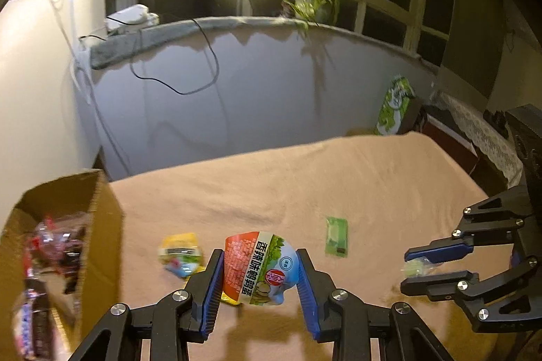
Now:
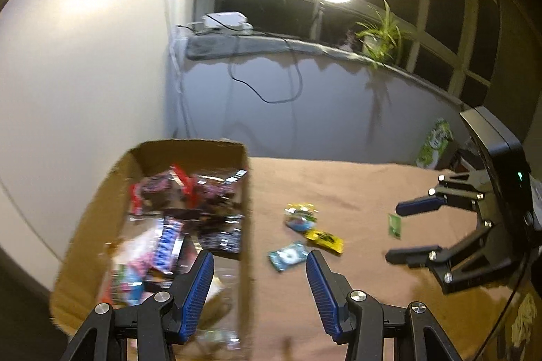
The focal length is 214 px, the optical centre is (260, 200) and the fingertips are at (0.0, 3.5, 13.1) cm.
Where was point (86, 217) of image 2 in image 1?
out of view
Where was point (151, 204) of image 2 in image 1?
[39, 262]
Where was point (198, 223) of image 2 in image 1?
[65, 284]
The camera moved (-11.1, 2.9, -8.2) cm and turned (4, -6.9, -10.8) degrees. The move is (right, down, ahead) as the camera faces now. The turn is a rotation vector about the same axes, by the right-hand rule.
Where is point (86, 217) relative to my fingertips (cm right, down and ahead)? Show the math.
Match in image 1: out of view, so can't triangulate
Depth ~ 16.6 cm
Right of the camera ~ -17.9 cm
Down from the camera ~ 1.7 cm
From the fingertips = (right, down, depth) - fingertips = (-17.9, 1.7, 16.6) - (0.0, 3.5, 13.1) = (-17.9, -1.8, 3.5) cm
Is that point where the fingertips would close? no
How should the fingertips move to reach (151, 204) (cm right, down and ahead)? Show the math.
Match in image 1: (39, 262)
Lens distortion: too large to triangulate
Depth ~ 24.3 cm
Right of the camera ~ -13.6 cm
Down from the camera ~ 0.5 cm
From the fingertips = (right, down, depth) - fingertips = (-13.6, 0.5, 24.3) - (0.0, 3.5, 13.1) = (-13.6, -3.0, 11.2) cm
Is that point where the fingertips would close? no
